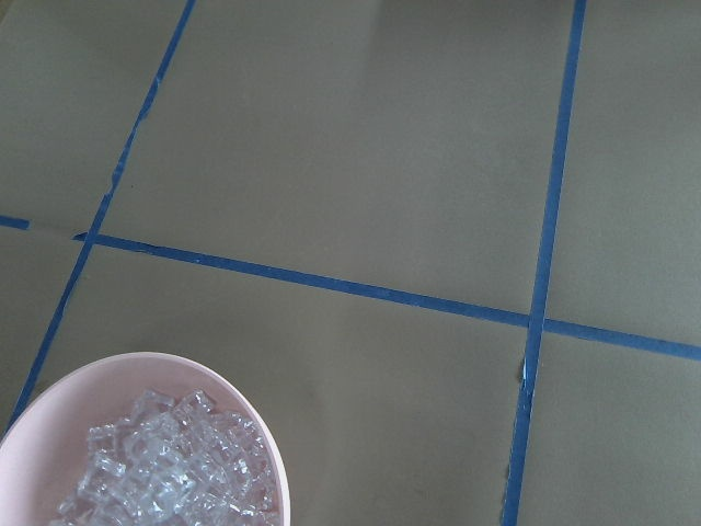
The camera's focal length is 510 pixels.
What depth would a depth sensor at the camera report for the spot at (181,252)? Answer: around 0.458 metres
does the spot at (517,175) exceed 0.2 metres in distance from the camera
Write 1 for yes and 0 for no. Answer: 1
Out of the spot at (216,137) and the spot at (315,494), which is closer in? Answer: the spot at (315,494)
Given 0.72 metres, is the spot at (526,249) nearer the camera than that? Write 1 for yes and 0 for no. Answer: 1
